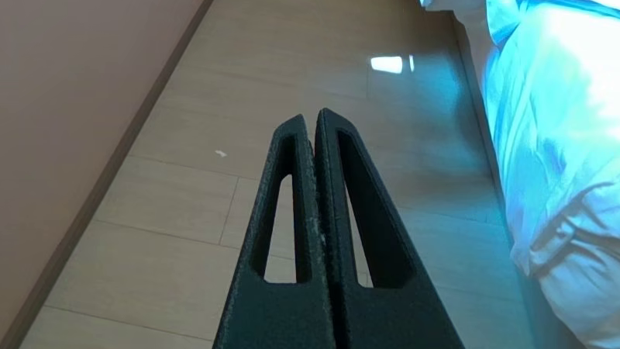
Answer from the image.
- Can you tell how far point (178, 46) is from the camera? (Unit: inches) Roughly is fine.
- 56 in
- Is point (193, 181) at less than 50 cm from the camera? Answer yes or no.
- No
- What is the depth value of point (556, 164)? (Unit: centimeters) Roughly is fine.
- 58 cm
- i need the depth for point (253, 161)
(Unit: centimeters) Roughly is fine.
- 118 cm
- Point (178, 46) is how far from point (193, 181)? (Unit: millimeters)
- 514 mm
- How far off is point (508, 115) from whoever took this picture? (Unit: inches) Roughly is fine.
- 30 in
